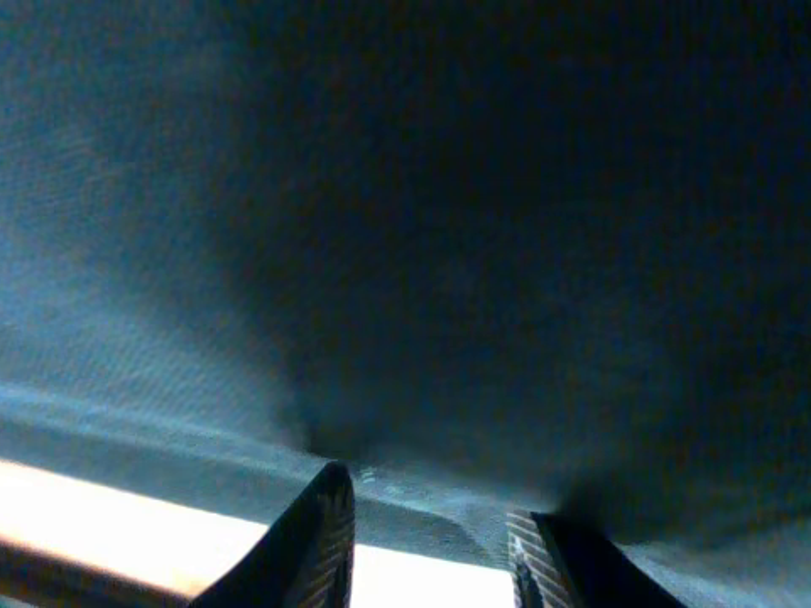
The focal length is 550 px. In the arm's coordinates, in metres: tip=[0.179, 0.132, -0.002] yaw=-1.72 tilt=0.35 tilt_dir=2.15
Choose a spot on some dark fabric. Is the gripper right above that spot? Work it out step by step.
Dark fabric: at (527, 254)
Spot straight below the gripper: (442, 452)
Error right in the image ~ 0.011 m
Error up in the image ~ 0.046 m
Image right, in the arm's axes = (cos(yaw), sin(yaw)) = (cos(-1.72), sin(-1.72)) = (-0.149, -0.989)
Image up, in the arm's axes = (-sin(yaw), cos(yaw)) = (0.989, -0.149)
Move = error right * image right + error up * image up = 0.011 * (-0.149, -0.989) + 0.046 * (0.989, -0.149) = (0.044, -0.018) m
New position = tip + move = (0.179, 0.132) + (0.044, -0.018) = (0.223, 0.114) m
Length of the move = sqrt(0.044**2 + (-0.018)**2) = 0.048 m
Lined up (within 0.02 m)? 0.048 >= 0.02, so no
